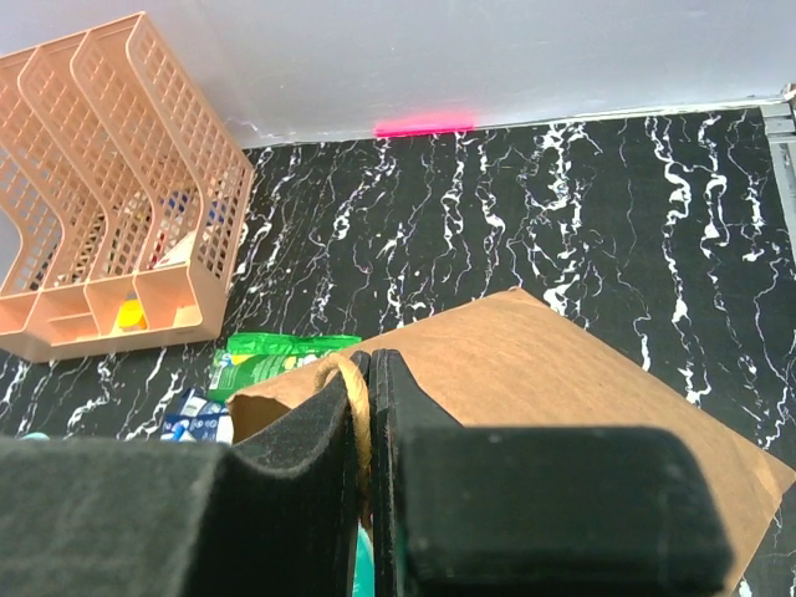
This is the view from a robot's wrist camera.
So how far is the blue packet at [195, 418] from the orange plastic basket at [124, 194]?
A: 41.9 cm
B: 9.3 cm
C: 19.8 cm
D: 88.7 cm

A: 41.9 cm

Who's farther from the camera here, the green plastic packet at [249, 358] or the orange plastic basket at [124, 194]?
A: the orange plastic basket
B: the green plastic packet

A: the orange plastic basket

